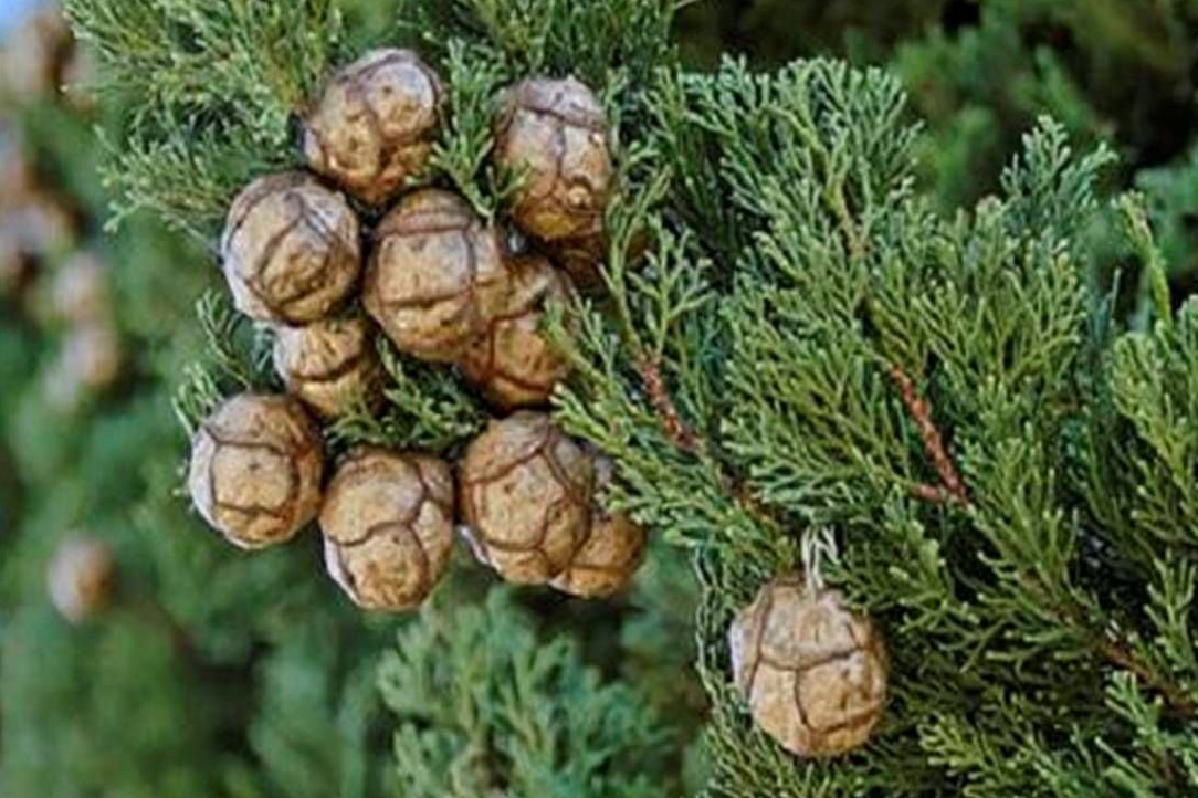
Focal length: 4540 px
> How wide is the small immature cone at (810,668) where the fingers would close on it?
Options: 0.044 m | 0.025 m | 0.014 m
0.025 m
> How long does the cluster of cones at (424,319) measure from end to end?
Options: 0.091 m | 0.179 m | 0.348 m
0.091 m
